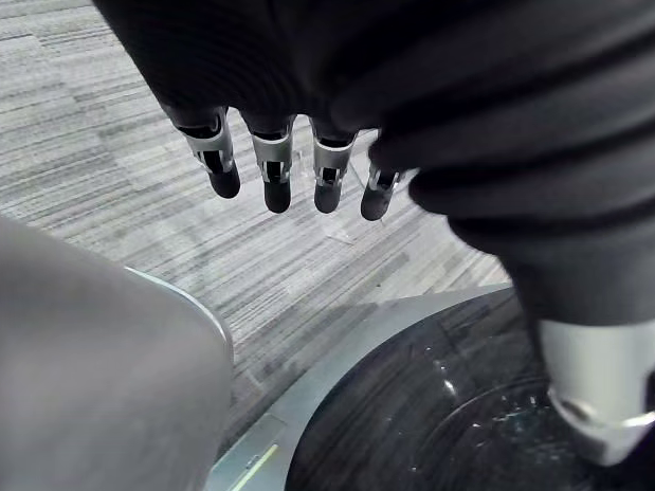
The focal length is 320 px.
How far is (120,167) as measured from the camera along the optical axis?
500 millimetres

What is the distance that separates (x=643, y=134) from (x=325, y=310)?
1.909 ft

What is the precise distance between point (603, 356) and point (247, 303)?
50.2cm

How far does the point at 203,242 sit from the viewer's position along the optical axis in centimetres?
53.2

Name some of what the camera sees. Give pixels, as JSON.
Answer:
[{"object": "door", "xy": [438, 413]}]

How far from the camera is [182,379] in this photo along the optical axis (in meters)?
0.168

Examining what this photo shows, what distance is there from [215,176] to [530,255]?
132 millimetres

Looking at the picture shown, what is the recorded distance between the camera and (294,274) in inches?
23.33

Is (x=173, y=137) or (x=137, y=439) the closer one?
(x=137, y=439)

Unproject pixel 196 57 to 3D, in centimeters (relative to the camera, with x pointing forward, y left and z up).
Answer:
(6.8, 2.7, 3.9)

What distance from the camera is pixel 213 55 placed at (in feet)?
0.221

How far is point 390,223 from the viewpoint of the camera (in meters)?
0.722

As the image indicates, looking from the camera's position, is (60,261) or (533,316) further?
(60,261)

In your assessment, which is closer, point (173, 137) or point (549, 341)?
point (549, 341)

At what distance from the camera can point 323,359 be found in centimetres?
58.2

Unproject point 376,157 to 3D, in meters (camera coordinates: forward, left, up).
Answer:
(0.069, -0.011, 0.019)

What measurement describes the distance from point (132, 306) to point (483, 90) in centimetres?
17.9

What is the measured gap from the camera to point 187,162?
54.6cm
